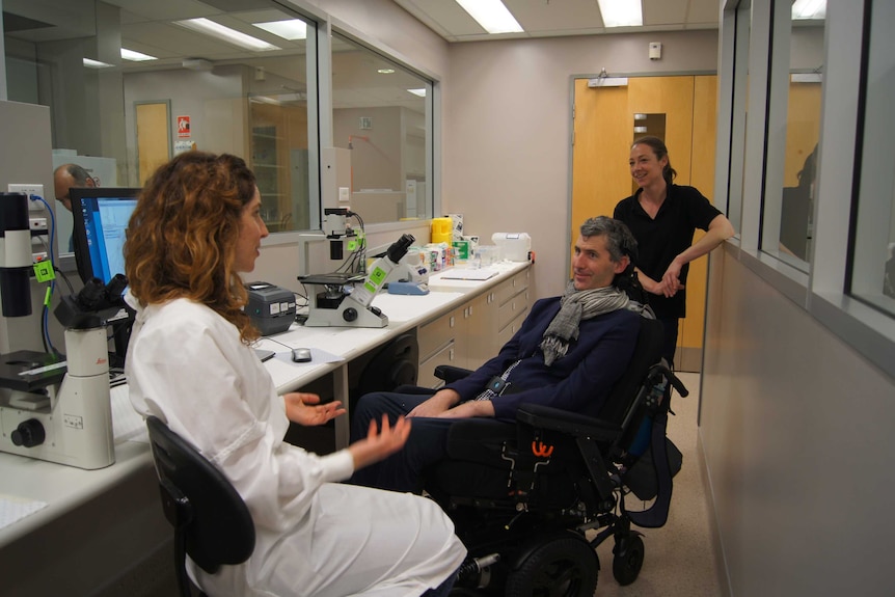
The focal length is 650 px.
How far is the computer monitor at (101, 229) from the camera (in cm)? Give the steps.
Opposite edges: (106, 187), (106, 283)
True size: about 27.2 cm
Size in pixels = 283 - 187 = 96 px
Distance from the camera = focal length * true size / size in pixels = 650 * 27.2 / 96 = 184.2 cm
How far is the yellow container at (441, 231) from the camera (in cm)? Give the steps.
Opposite edges: (449, 216), (449, 245)
True size: about 23.4 cm
Size in pixels = 245 - 216 = 29 px
Distance from the camera = focal length * true size / size in pixels = 650 * 23.4 / 29 = 524.5 cm
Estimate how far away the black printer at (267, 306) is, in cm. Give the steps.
Opposite edges: (264, 281), (264, 337)
True size: about 21.0 cm
Size in pixels = 337 - 281 = 56 px
Distance from the camera = focal length * true size / size in pixels = 650 * 21.0 / 56 = 243.8 cm
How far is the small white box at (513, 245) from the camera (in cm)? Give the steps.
Opposite edges: (492, 242), (531, 242)
True size: about 31.7 cm
Size in pixels = 531 - 492 = 39 px
Distance from the camera = focal length * true size / size in pixels = 650 * 31.7 / 39 = 528.3 cm
